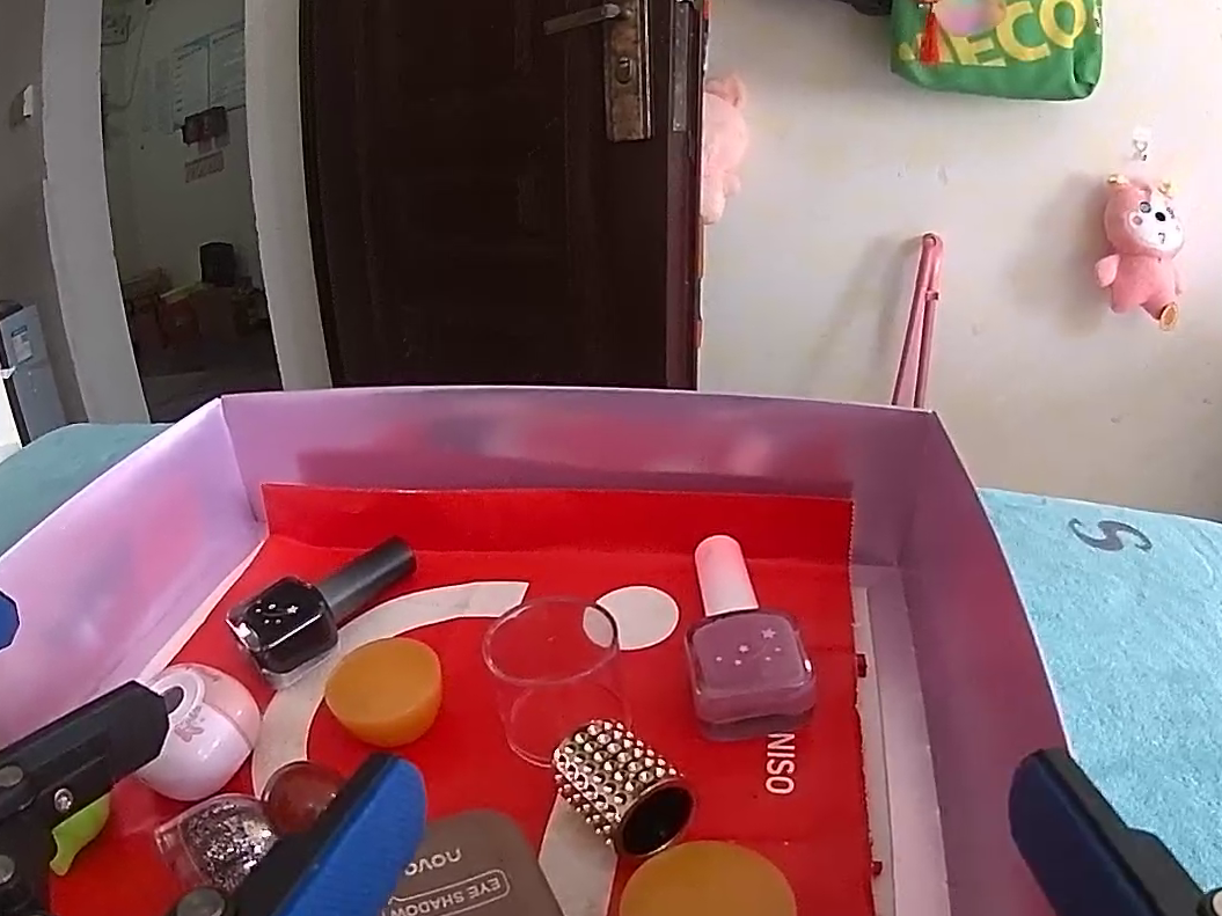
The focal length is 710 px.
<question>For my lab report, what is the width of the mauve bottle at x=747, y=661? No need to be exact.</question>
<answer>0.03 metres</answer>
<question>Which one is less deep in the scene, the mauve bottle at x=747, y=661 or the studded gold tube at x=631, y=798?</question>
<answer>the studded gold tube</answer>
